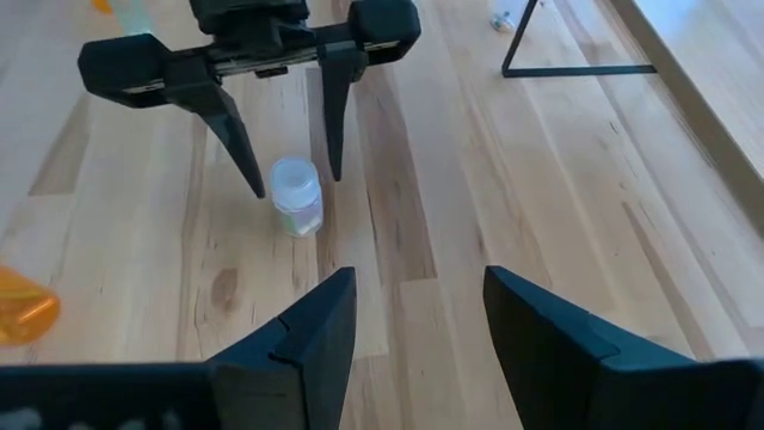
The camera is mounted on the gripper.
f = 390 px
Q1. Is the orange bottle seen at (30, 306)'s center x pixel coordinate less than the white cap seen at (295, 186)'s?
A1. yes

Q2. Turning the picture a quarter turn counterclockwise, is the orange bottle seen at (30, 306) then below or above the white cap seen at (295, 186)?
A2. below

